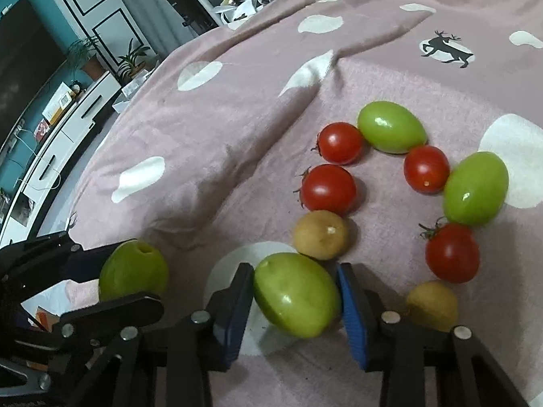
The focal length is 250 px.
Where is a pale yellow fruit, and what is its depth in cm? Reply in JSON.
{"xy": [319, 235], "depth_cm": 11.8}
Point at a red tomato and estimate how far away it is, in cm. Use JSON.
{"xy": [427, 169], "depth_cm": 12.2}
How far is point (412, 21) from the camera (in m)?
0.248
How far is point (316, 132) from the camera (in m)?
0.176
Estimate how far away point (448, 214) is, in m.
0.111
